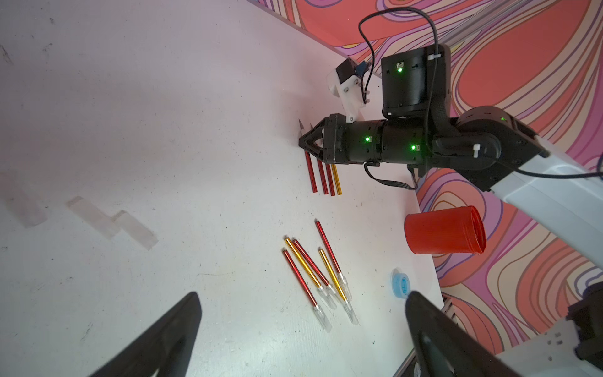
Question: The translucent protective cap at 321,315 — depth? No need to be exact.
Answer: 32 centimetres.

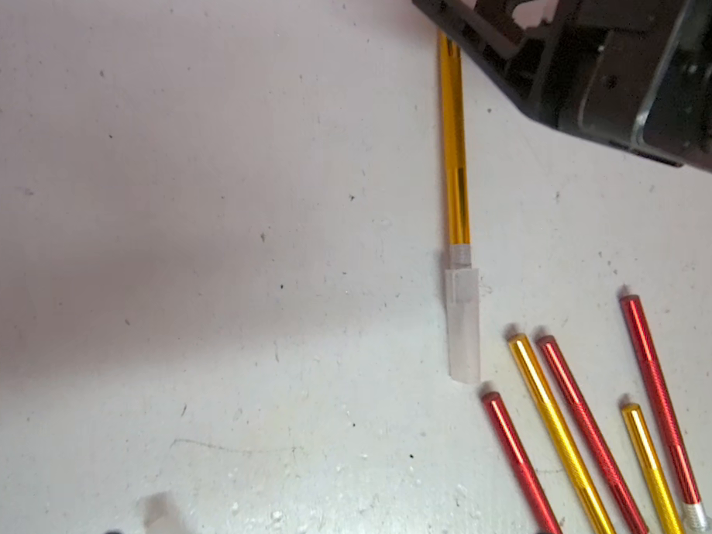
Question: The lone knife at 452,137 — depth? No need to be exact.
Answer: 21 centimetres.

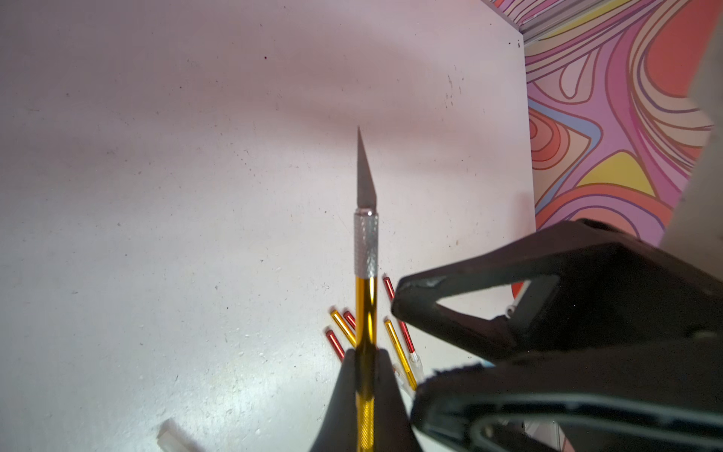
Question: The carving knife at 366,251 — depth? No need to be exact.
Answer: 9 centimetres.

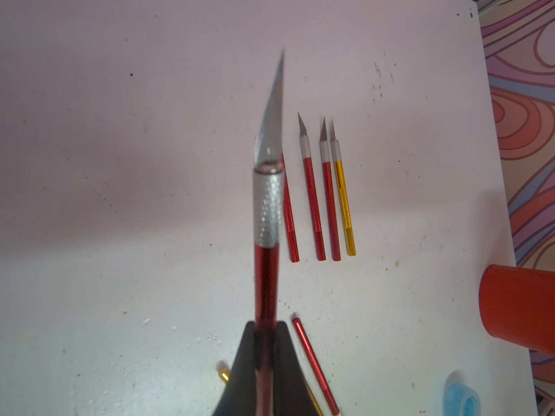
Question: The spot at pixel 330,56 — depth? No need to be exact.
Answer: 26 centimetres.

